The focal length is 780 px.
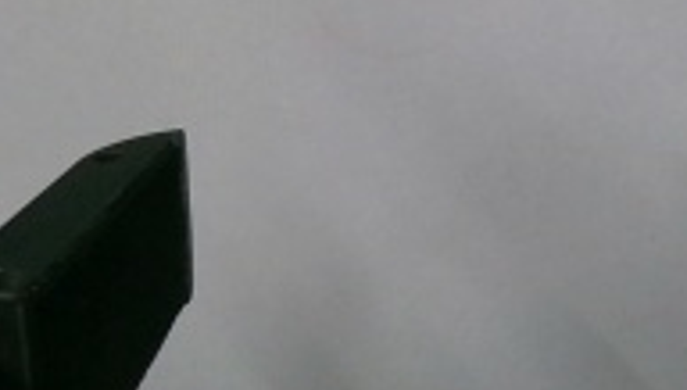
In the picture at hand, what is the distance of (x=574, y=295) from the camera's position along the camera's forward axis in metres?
0.14

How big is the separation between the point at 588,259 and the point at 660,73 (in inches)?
1.92

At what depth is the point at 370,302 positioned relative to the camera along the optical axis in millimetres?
141

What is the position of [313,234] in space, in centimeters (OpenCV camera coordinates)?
(-0.5, 0.7, 15.0)

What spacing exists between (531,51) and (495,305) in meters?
0.06

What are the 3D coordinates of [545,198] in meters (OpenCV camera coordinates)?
(0.039, 0.001, 0.146)

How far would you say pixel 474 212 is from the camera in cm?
14.7

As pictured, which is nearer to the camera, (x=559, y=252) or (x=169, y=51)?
(x=559, y=252)

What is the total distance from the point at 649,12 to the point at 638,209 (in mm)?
54

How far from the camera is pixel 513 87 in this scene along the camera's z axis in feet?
0.54

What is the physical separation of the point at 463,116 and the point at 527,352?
0.172 ft

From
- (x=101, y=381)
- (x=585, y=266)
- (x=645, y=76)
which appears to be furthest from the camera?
(x=645, y=76)

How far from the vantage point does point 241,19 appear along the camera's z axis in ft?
0.62

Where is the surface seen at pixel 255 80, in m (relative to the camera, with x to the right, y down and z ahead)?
(-0.019, -0.026, 0.175)

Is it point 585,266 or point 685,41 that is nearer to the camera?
point 585,266

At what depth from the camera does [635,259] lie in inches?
5.38

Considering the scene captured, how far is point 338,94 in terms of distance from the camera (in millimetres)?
169

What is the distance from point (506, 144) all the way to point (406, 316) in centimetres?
4.2

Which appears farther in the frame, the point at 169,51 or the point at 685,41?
the point at 169,51

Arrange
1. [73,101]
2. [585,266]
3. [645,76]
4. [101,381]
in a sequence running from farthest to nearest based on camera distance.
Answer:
[73,101]
[645,76]
[585,266]
[101,381]

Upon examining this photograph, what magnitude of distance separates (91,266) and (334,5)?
0.415 feet

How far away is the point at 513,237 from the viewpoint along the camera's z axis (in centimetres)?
14.3

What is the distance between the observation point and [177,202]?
90 mm
